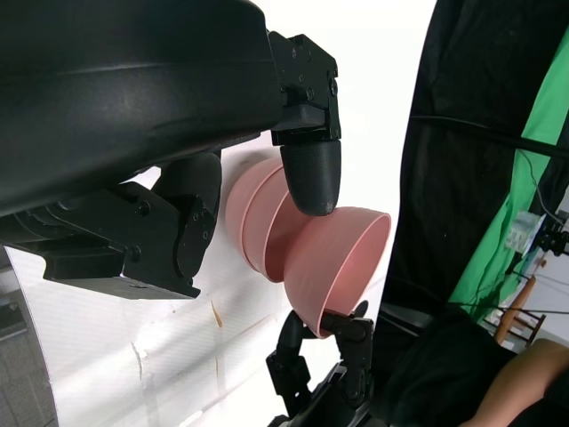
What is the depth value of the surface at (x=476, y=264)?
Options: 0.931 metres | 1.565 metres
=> 0.931 metres
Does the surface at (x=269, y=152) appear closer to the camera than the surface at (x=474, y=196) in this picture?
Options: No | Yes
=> Yes
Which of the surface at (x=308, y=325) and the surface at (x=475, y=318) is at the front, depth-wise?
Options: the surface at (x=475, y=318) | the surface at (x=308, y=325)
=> the surface at (x=308, y=325)
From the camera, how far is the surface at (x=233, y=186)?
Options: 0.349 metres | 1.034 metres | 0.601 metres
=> 0.349 metres
